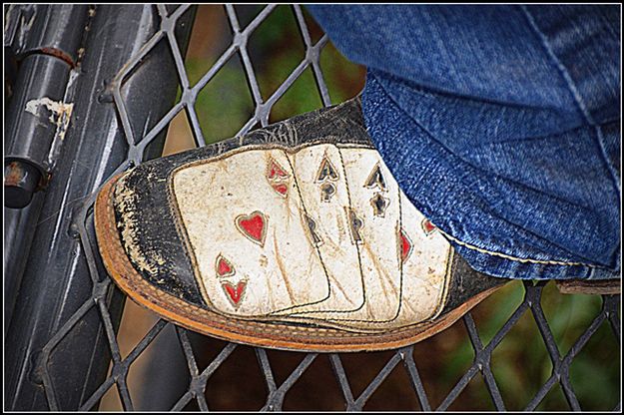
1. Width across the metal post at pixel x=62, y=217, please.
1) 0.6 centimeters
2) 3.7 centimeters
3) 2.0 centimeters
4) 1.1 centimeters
2
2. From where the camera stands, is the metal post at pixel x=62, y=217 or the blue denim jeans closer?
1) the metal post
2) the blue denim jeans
2
